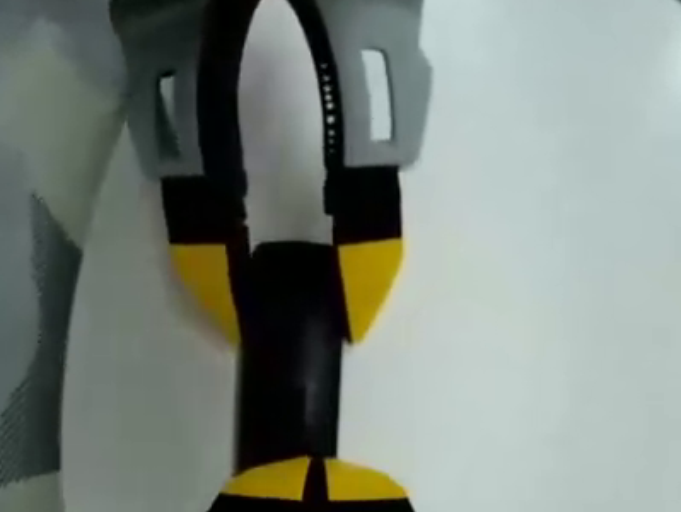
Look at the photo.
<question>Determine whether the surface at (335,400) or the surface at (130,178) is closer to the camera. Tell me briefly.</question>
<answer>Looks like the surface at (335,400).</answer>
<question>Quick check: how far is the surface at (74,360) from the white desk at (581,272)? Answer in meters. Tell me briefly.</question>
<answer>approx 0.257 m</answer>
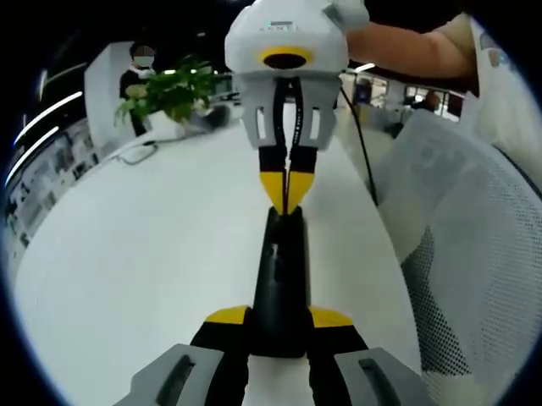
<question>Determine whether the remote at (279,279) or the surface at (232,111) is closer to the camera. Tell me briefly.</question>
<answer>Looks like the remote at (279,279).</answer>
<question>Quick check: how far is the remote at (279,279) from the surface at (372,295)? Answer in meters. Tell me briefly.</question>
<answer>approx 0.081 m</answer>
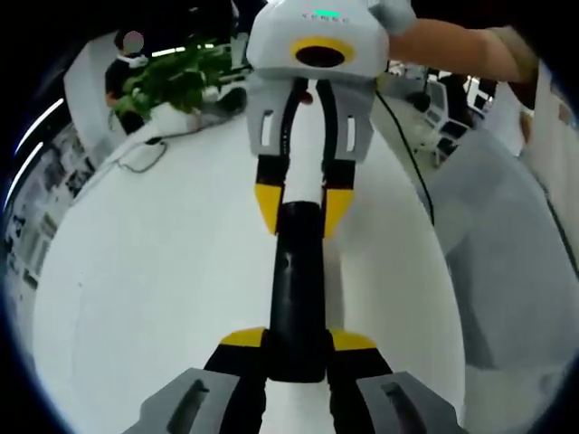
<question>Determine whether the white table at (146,271) or the long black remote at (298,289) is closer to the camera. Tell me briefly.</question>
<answer>Looks like the long black remote.</answer>
<question>Quick check: how far is the white table at (146,271) from the long black remote at (298,289)? Answer in meters. Tell me briefly.</question>
<answer>approx 0.220 m</answer>
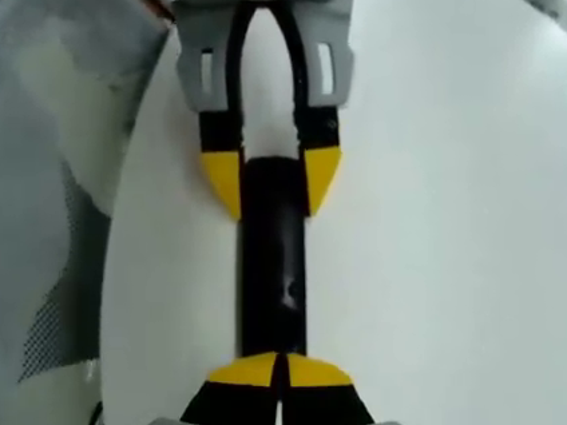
<question>Determine whether the surface at (462,173) or the remote at (274,247) is closer to the camera. Tell me briefly.</question>
<answer>Looks like the remote at (274,247).</answer>
<question>Quick check: how far is the surface at (421,274) from the surface at (368,336)? Answer in meters. Tell me briefly.</question>
<answer>approx 0.056 m</answer>
